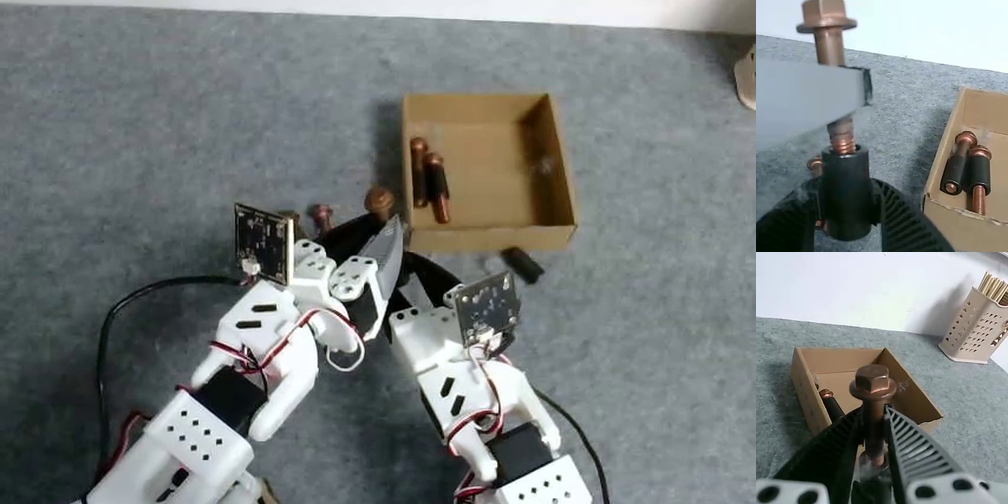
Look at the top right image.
Tell me whether the black sleeve at (844, 192) is closer to the camera than the point at (979, 243).
Answer:
Yes.
what depth is the bolt at (828, 30) at
Report lengths in mm. Tell me briefly.
Answer:
I'd say 97 millimeters.
From where this photo was taken, how far away is the point at (1003, 174), in mm? Tell me briefly.
Answer:
It's about 274 millimeters away.
Tell me if the point at (917, 146) is nearer to the camera than 600 millimeters.
Answer:
Yes.
